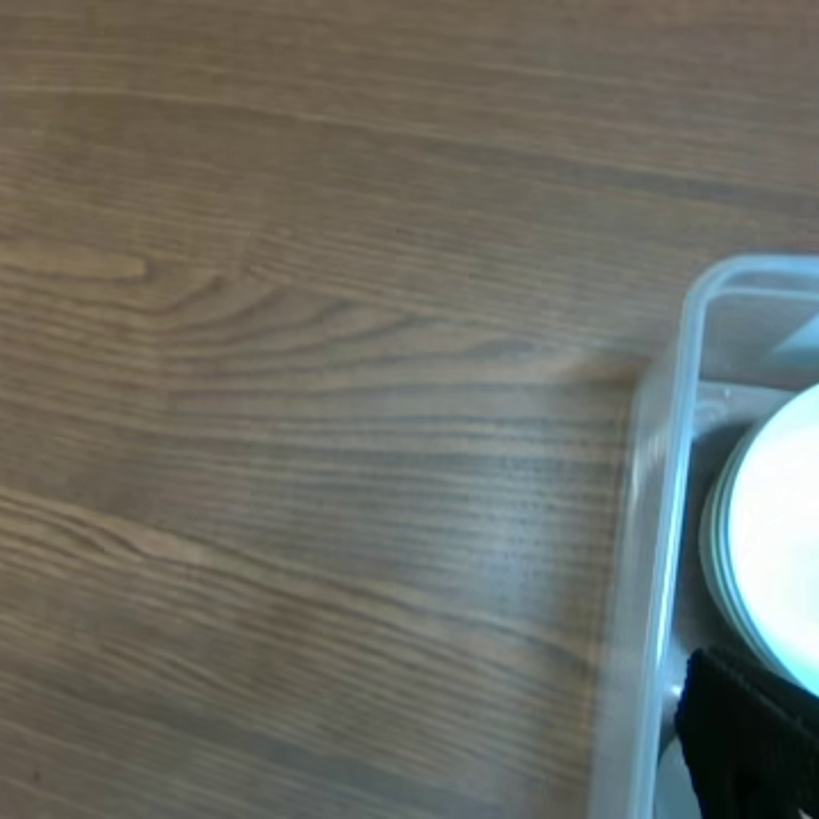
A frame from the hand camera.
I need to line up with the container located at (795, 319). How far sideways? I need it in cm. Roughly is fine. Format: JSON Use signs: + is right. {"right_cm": 16}
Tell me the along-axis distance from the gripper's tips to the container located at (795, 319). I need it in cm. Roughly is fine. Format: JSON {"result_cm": 17}
